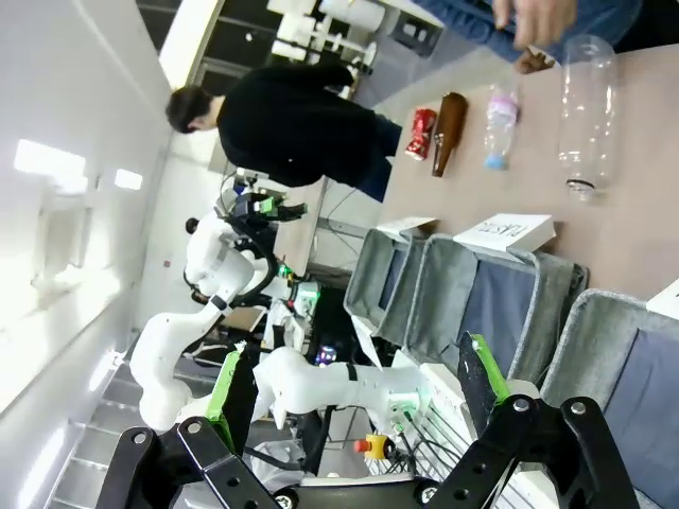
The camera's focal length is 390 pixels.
Point (74,345) lies at roughly 2.9 m from the camera.
Between point (166,297) and point (120,277), the one more in the foreground is point (120,277).
The range from the camera to point (68,65) is 1.8 m.
Compared with point (585,411), point (277,109) is farther from the lens by 1.1 m.
The range from the camera to point (300,120) is 1.2 m.
